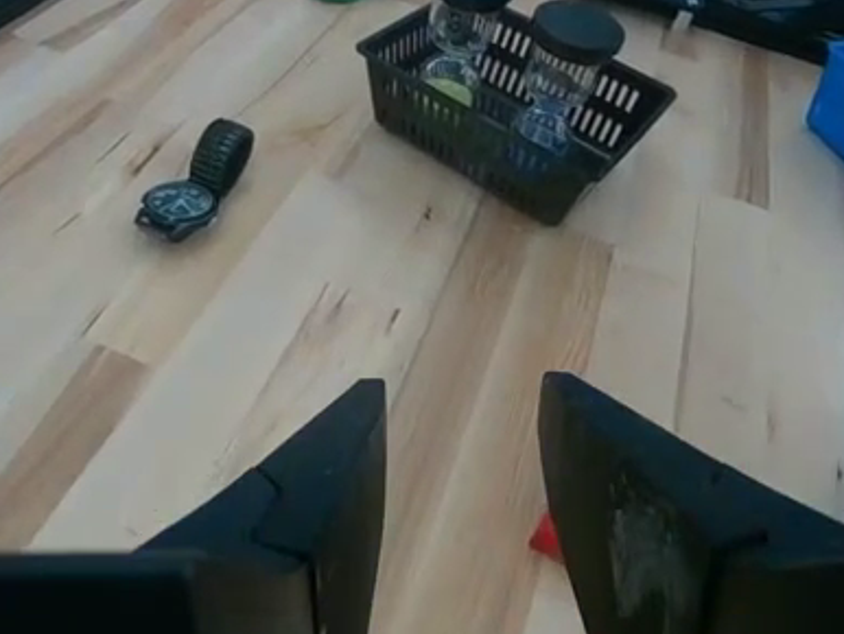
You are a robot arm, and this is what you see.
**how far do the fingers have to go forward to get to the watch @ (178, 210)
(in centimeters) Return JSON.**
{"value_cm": 23.8}

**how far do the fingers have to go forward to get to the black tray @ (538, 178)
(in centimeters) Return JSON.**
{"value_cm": 27.5}

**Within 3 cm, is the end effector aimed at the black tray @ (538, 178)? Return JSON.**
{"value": false}

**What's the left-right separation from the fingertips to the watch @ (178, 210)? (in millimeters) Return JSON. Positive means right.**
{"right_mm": -121}

